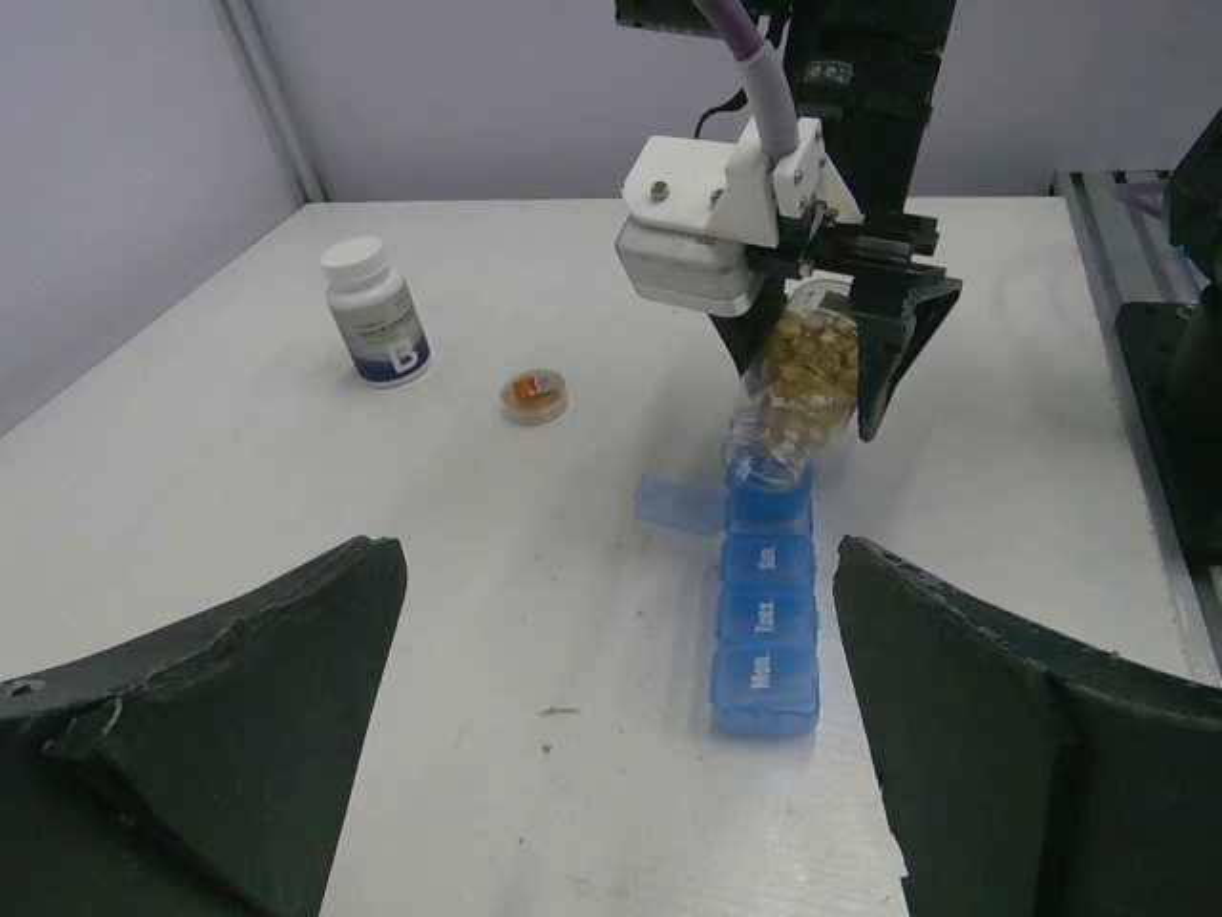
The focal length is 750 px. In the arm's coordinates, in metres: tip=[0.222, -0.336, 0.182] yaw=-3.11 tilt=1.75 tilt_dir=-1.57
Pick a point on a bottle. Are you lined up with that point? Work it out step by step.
Bottle: at (371, 304)
Where the gripper would land if lowered straight down: (687, 881)
Offset right in the picture: about -0.166 m
Offset up in the picture: about 0.311 m
Picture right, in the arm's axes = (cos(yaw), sin(yaw)) = (cos(-3.11), sin(-3.11)) = (-1.000, -0.032)
Picture up, in the arm's axes = (-sin(yaw), cos(yaw)) = (0.032, -1.000)
Move = offset right * picture right + offset up * picture up = -0.166 * (-1.000, -0.032) + 0.311 * (0.032, -1.000) = (0.176, -0.306) m
New position = tip + move = (0.222, -0.336) + (0.176, -0.306) = (0.398, -0.642) m
Distance to move = sqrt(0.176^2 + (-0.306)^2) = 0.353 m
Lined up (within 0.02 m)? 0.353 >= 0.02, so no
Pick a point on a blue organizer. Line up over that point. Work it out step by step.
Blue organizer: at (766, 663)
Where the gripper would land if lowered straight down: (687, 881)
Offset right in the picture: about 0.037 m
Offset up in the picture: about 0.066 m
Picture right, in the arm's axes = (cos(yaw), sin(yaw)) = (cos(-3.11), sin(-3.11)) = (-1.000, -0.032)
Picture up, in the arm's axes = (-sin(yaw), cos(yaw)) = (0.032, -1.000)
Move = offset right * picture right + offset up * picture up = 0.037 * (-1.000, -0.032) + 0.066 * (0.032, -1.000) = (-0.035, -0.067) m
New position = tip + move = (0.222, -0.336) + (-0.035, -0.067) = (0.187, -0.403) m
Distance to move = sqrt((-0.035)^2 + (-0.067)^2) = 0.076 m
Already lined up (within 0.02 m)? 0.076 >= 0.02, so no
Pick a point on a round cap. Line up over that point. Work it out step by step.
Round cap: at (350, 262)
Where the gripper would land if lowered straight down: (687, 881)
Offset right in the picture: about -0.171 m
Offset up in the picture: about 0.316 m
Picture right, in the arm's axes = (cos(yaw), sin(yaw)) = (cos(-3.11), sin(-3.11)) = (-1.000, -0.032)
Picture up, in the arm's axes = (-sin(yaw), cos(yaw)) = (0.032, -1.000)
Move = offset right * picture right + offset up * picture up = -0.171 * (-1.000, -0.032) + 0.316 * (0.032, -1.000) = (0.181, -0.311) m
New position = tip + move = (0.222, -0.336) + (0.181, -0.311) = (0.403, -0.647) m
Distance to move = sqrt(0.181^2 + (-0.311)^2) = 0.360 m
Already lined up (within 0.02 m)? 0.360 >= 0.02, so no
